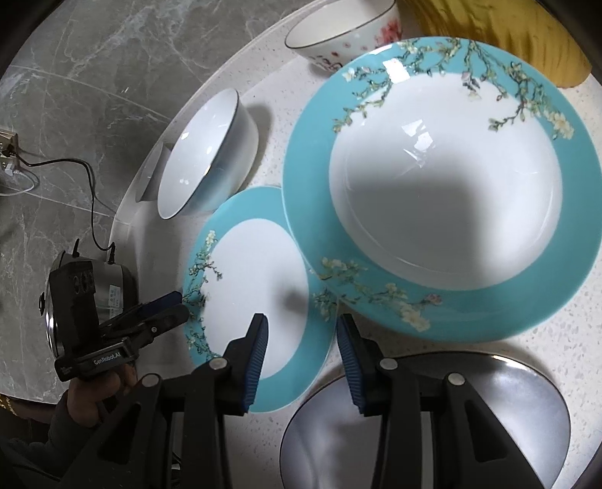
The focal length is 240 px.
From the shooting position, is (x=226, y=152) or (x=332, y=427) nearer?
(x=332, y=427)

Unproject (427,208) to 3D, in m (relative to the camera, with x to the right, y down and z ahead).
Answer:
(0.074, -0.022, 0.122)

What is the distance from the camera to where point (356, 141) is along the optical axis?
0.16 m

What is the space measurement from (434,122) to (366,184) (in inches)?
2.80

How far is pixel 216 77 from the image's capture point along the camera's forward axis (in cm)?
27.3

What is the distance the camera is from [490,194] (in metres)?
0.10

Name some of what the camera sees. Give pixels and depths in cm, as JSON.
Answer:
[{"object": "deep teal dish", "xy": [444, 187], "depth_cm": 11.9}]

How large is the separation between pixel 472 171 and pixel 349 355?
0.423ft

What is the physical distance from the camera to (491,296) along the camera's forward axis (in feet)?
0.26

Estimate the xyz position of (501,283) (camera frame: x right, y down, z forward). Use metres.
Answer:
(0.095, 0.016, 0.079)

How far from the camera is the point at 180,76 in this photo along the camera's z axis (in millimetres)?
263

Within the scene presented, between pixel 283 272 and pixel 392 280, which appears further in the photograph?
pixel 283 272

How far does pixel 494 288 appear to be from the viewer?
0.262 feet

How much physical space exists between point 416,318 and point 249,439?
190mm

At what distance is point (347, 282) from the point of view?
0.368 ft

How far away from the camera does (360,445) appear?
0.323ft

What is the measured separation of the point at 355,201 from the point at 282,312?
0.308 ft

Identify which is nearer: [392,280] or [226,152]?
[392,280]
